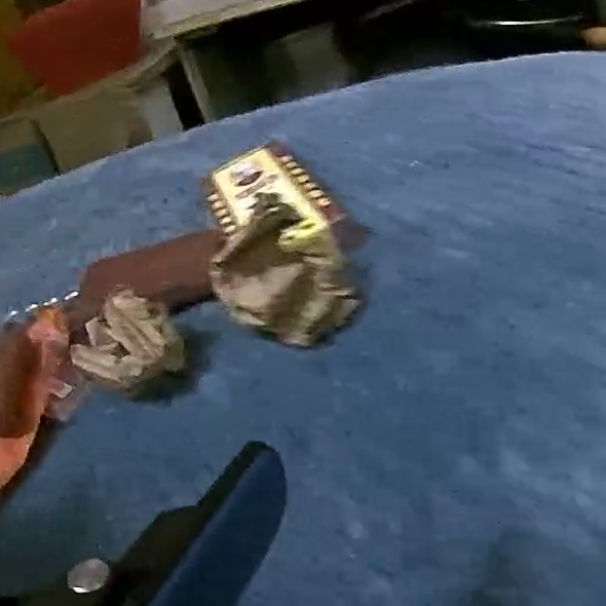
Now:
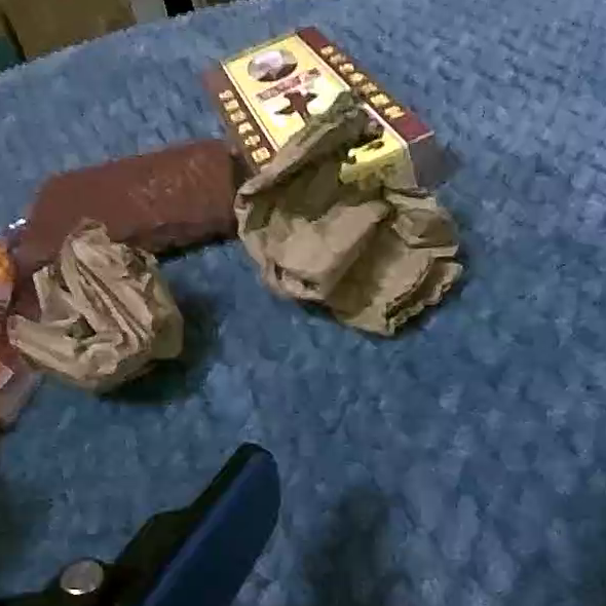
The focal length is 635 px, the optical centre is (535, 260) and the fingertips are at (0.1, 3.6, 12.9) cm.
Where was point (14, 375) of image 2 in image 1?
[73, 388]
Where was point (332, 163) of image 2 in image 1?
[272, 238]
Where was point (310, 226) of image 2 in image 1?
[256, 279]
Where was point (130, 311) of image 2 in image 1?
[149, 338]
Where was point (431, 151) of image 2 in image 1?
[349, 227]
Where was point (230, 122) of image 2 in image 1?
[216, 216]
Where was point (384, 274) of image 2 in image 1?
[306, 308]
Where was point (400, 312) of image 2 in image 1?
[314, 331]
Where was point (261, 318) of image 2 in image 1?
[235, 343]
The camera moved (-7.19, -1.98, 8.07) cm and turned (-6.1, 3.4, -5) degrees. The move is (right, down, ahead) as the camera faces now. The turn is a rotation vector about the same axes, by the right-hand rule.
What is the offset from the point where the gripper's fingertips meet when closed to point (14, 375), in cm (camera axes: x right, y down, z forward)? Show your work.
Same point in image 1: (73, 388)
Lens distortion: significant, but it mostly cancels in the depth
With the camera's turn undone = (73, 388) rotated by (6.1, -3.4, 5) degrees = (12, 280)
Parallax in y = 280 - 375 = -95 px
Pixels from centre = 280 - 260 = 20 px
Depth = (focal length × move down - pixels from centre × move ahead) / parallax = (635 × (-1.98) - 20 × 8.07) / (-95) = (-1257.3 - 161.4) / (-95) = -1418.7 / (-95) = 14.9 cm
Right of the camera ≈ -16.7 cm
Down from the camera ≈ 3.7 cm
From the fingertips = (right, down, depth) - fingertips = (-16.7, 3.7, 14.9) - (0.1, 3.6, 12.9) = (-16.8, 0.1, 2.0) cm
Between the fingers? no
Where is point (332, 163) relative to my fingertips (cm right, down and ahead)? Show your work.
Same point in image 1: (272, 238)
Lens distortion: too large to triangulate
Depth by eye ≈ 16.9 cm
Right of the camera ≈ -5.7 cm
Down from the camera ≈ -2.7 cm
From the fingertips = (right, down, depth) - fingertips = (-5.7, -2.7, 16.9) - (0.1, 3.6, 12.9) = (-5.8, -6.3, 4.0) cm
Between the fingers? no
